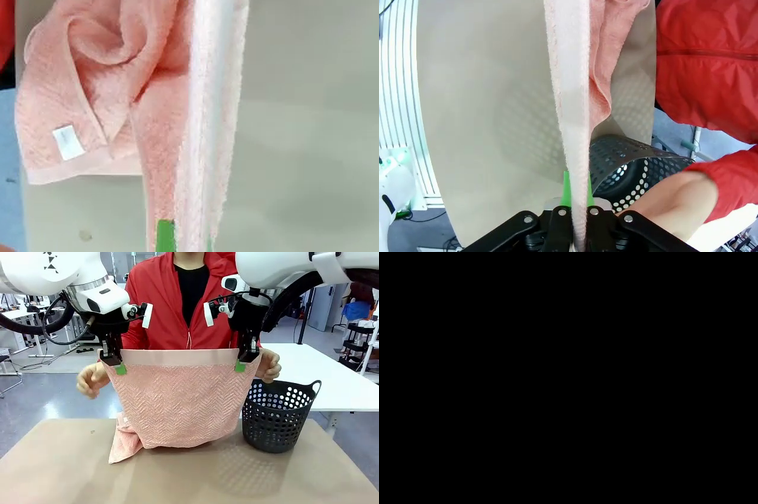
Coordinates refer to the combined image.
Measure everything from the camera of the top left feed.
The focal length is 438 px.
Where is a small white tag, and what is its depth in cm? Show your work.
Pixel: (64, 141)
Endpoints: (62, 126), (74, 158)
Apparent span = √((74 - 62)² + (158 - 126)²) = 34 px
Real span ≈ 4.4 cm
Distance from the camera = focal length · real span / apparent span = 438 · 4.4 / 34 = 56.7 cm
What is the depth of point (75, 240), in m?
0.593
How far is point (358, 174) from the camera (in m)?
0.475
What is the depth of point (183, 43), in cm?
45.0
